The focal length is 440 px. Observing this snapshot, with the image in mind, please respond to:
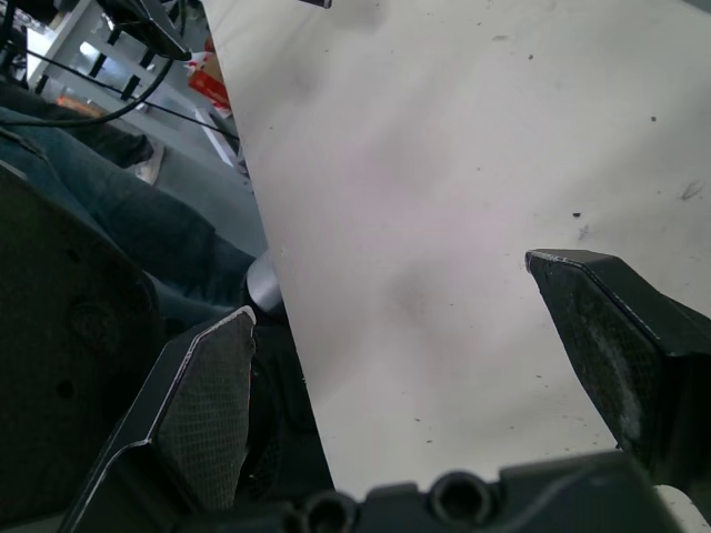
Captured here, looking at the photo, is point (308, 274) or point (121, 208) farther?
point (121, 208)

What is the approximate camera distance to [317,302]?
0.620 ft

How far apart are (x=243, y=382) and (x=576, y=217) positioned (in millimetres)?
120

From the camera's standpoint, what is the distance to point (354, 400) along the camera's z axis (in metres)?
0.163

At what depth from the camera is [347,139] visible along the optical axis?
0.217 meters

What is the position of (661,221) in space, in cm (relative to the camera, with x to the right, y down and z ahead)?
(9.5, -1.3, 13.3)

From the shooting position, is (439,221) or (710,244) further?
(439,221)

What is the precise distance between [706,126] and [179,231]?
747 millimetres

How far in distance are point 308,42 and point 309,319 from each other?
0.584 ft

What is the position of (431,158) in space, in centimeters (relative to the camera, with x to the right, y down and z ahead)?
(3.3, -4.6, 18.7)

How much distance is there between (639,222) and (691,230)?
14 mm

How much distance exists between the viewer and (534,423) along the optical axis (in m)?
0.130

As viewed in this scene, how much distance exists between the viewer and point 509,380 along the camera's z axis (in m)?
0.138

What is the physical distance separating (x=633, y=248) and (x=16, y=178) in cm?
27.8

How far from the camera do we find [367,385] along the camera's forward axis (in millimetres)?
163

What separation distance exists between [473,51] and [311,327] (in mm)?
145

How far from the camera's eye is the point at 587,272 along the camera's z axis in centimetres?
7.9

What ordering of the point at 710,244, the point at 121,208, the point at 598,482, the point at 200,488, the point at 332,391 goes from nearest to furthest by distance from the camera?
the point at 598,482 → the point at 200,488 → the point at 710,244 → the point at 332,391 → the point at 121,208

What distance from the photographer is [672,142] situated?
14.0 cm

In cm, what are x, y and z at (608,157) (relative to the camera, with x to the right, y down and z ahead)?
(8.7, -3.7, 14.9)

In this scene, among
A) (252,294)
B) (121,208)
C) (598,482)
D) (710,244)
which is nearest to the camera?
(598,482)

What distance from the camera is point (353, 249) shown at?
19.0cm

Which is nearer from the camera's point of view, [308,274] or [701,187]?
[701,187]
